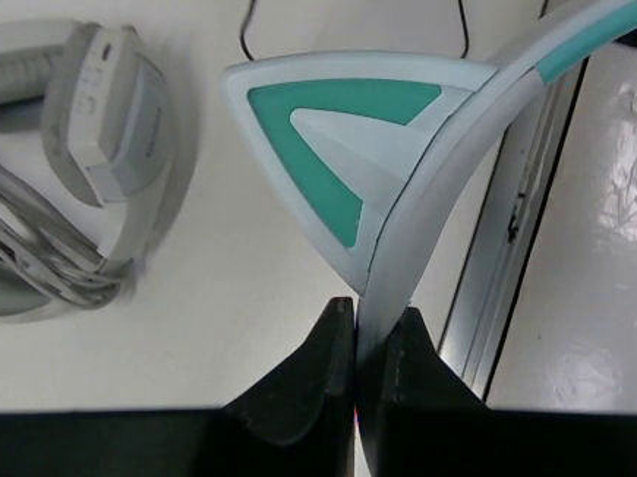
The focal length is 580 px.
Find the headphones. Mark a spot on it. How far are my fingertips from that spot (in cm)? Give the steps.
Where the fingertips would meet: at (377, 315), depth ≈ 14.9 cm
Headphones: at (9, 253), depth ≈ 38.4 cm
Forward = object depth - fingertip depth = 38.4 - 14.9 = 23.5 cm
Right of the fingertips ≈ -25.8 cm
Down from the fingertips ≈ -1.5 cm
Straight-line distance = √(forward² + right² + down²) = √(23.5² + (-25.8)² + (-1.5)²) = 34.9 cm
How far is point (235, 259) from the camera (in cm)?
42.3
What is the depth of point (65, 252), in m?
0.428
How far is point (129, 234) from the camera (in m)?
0.383
